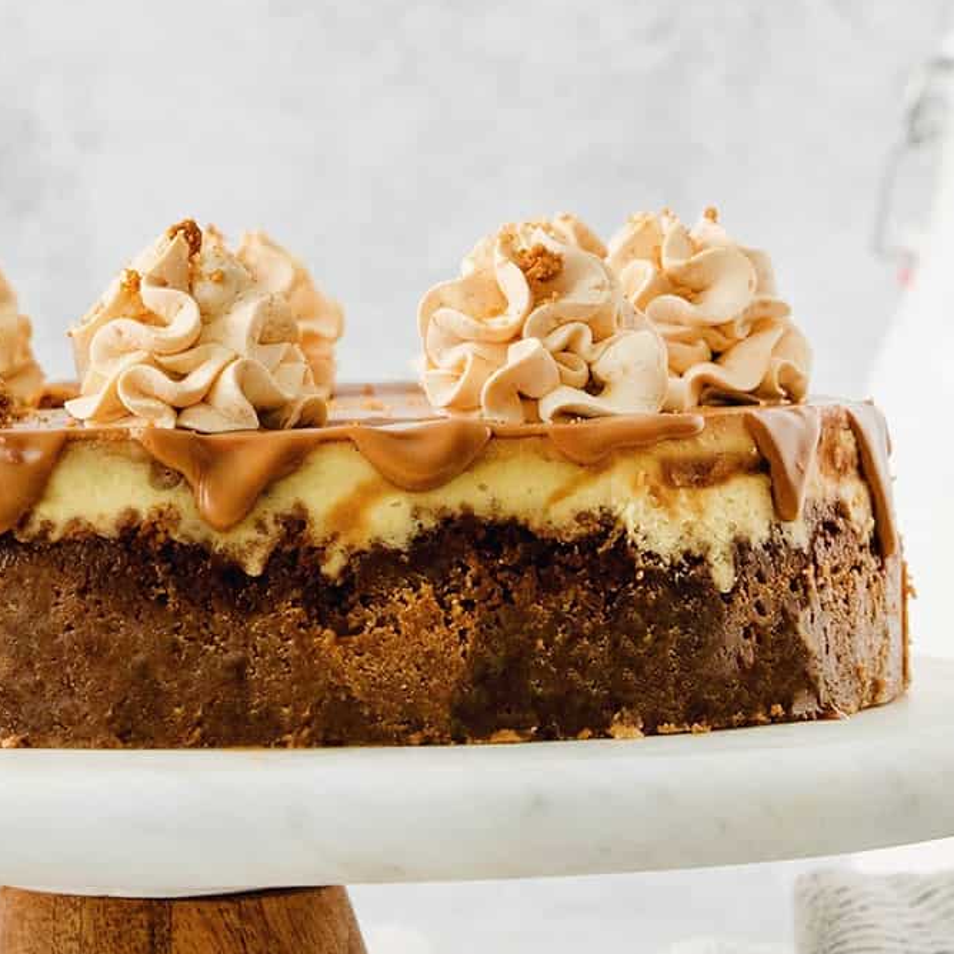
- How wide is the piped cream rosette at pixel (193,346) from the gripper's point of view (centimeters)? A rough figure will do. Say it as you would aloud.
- Four centimetres
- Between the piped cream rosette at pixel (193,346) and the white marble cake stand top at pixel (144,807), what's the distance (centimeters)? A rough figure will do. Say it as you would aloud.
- Eleven centimetres
